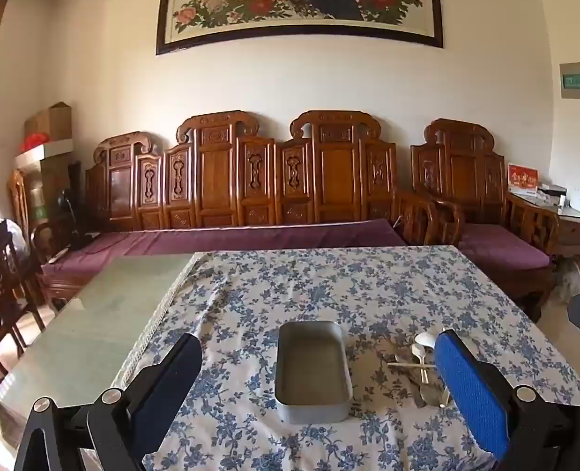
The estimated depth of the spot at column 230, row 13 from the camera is 136.7 centimeters.
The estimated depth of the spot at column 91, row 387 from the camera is 43.3 centimeters.
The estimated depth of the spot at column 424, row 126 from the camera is 155.4 centimeters.
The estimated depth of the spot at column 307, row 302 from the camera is 71.6 centimeters.
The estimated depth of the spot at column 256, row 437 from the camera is 36.5 centimeters.
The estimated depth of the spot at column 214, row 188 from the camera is 166.3 centimeters.
